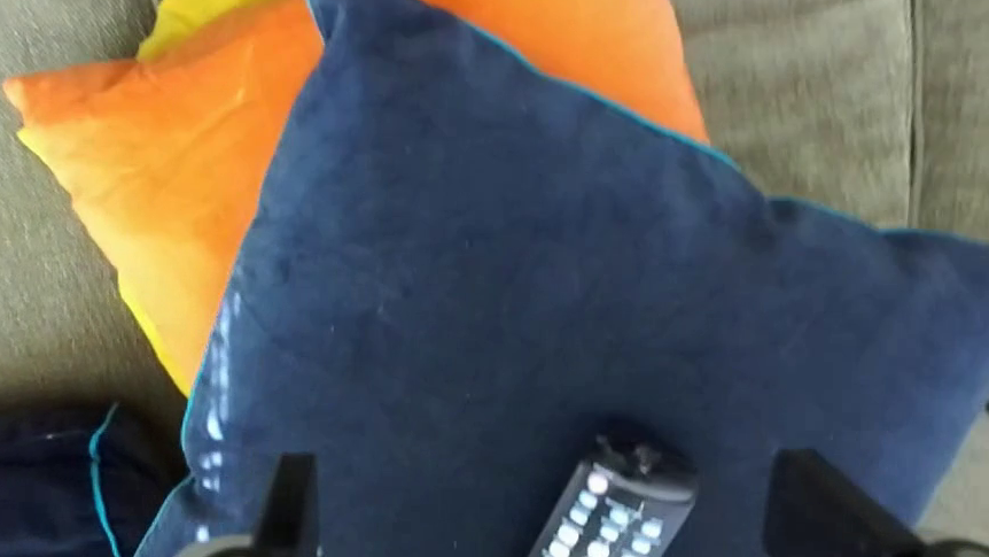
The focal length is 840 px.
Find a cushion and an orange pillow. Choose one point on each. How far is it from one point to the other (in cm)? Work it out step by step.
Cushion: pixel (528, 284), depth ≈ 36.6 cm
Orange pillow: pixel (150, 134), depth ≈ 47.8 cm
Offset across the image ≈ 21.8 cm
Depth offset = 47.8 - 36.6 = 11.2 cm
Total distance = sqrt(offset across the image^2 + depth offset^2) = sqrt(21.8^2 + 11.2^2) = 24.5 cm
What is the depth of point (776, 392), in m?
0.380
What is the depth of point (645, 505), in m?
0.348
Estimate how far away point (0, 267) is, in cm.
65.1
